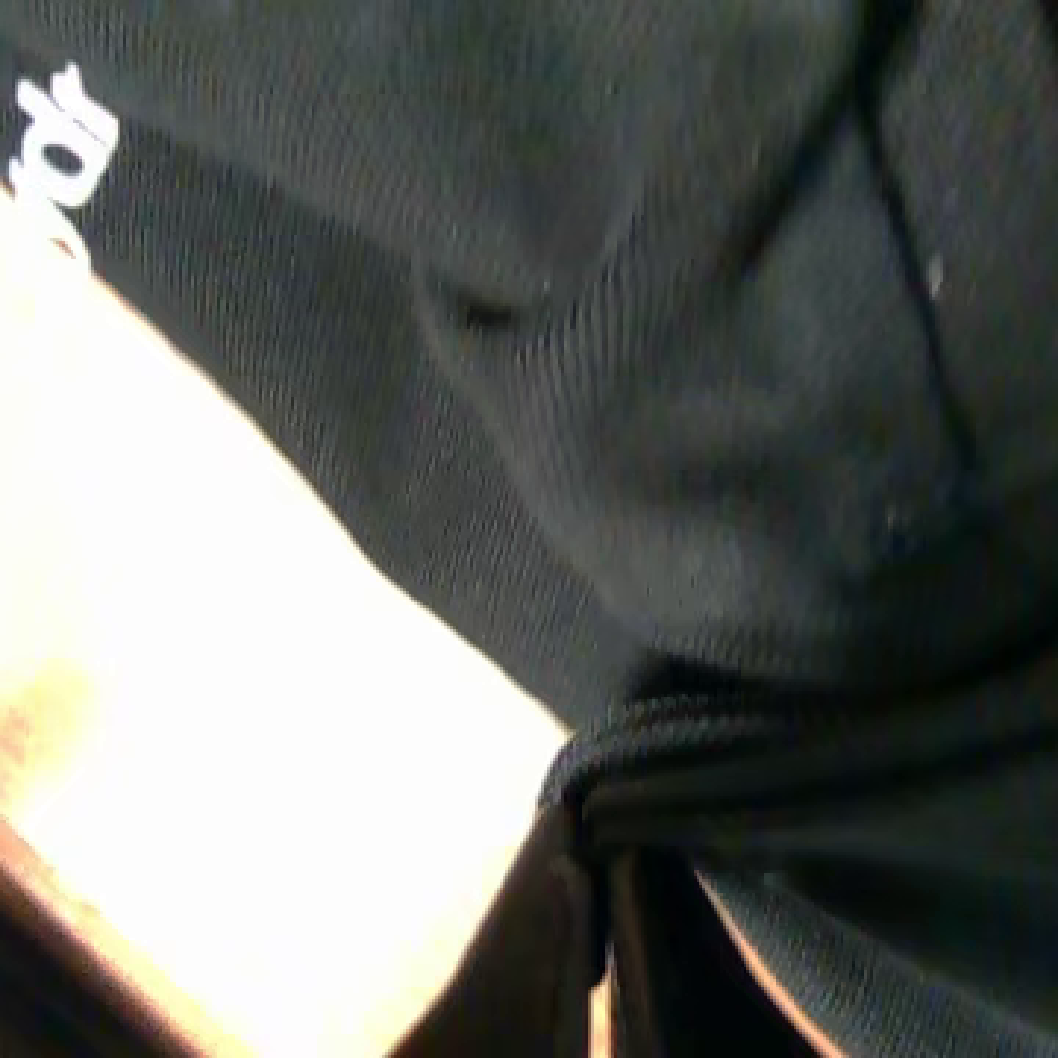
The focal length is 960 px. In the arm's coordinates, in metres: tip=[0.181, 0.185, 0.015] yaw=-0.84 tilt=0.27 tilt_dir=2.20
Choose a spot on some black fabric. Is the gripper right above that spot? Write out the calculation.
Black fabric: at (889, 362)
Where the gripper would land: (651, 715)
Offset right in the picture ~ 0.022 m
Offset up in the picture ~ 0.051 m
Picture right, in the arm's axes = (cos(yaw), sin(yaw)) = (cos(-0.84), sin(-0.84)) = (0.667, -0.745)
Picture up, in the arm's axes = (-sin(yaw), cos(yaw)) = (0.745, 0.667)
Move = offset right * picture right + offset up * picture up = 0.022 * (0.667, -0.745) + 0.051 * (0.745, 0.667) = (0.053, 0.018) m
New position = tip + move = (0.181, 0.185) + (0.053, 0.018) = (0.234, 0.203) m
Length of the move = sqrt(0.053**2 + 0.018**2) = 0.056 m
Lined up (within 0.02 m)? 0.056 >= 0.02, so no
